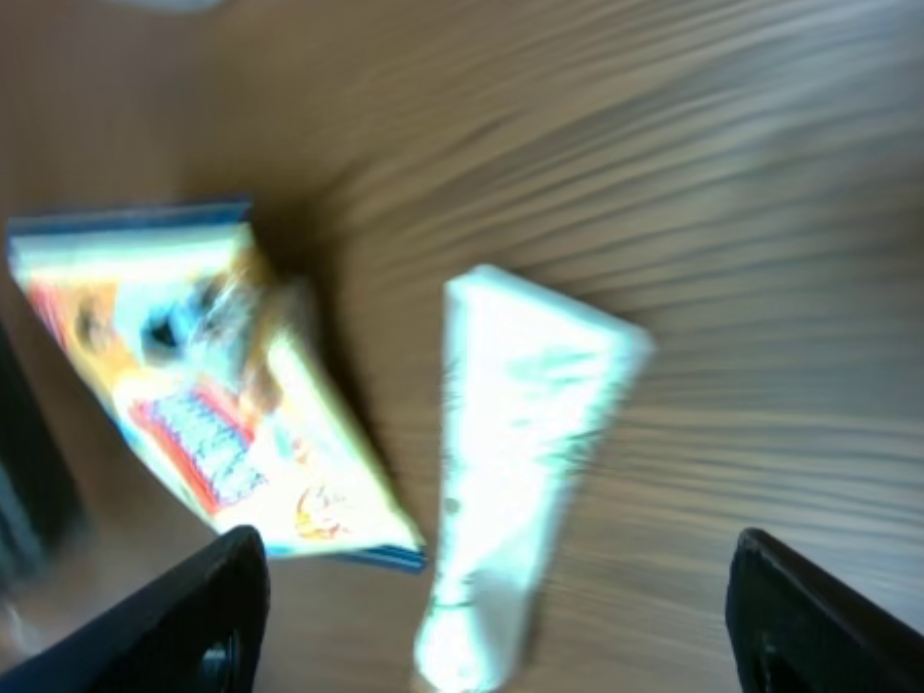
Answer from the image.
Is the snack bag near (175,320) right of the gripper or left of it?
Left, no doubt.
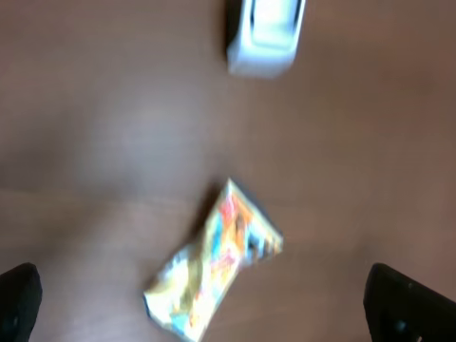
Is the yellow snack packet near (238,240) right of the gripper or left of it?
Right, no doubt.
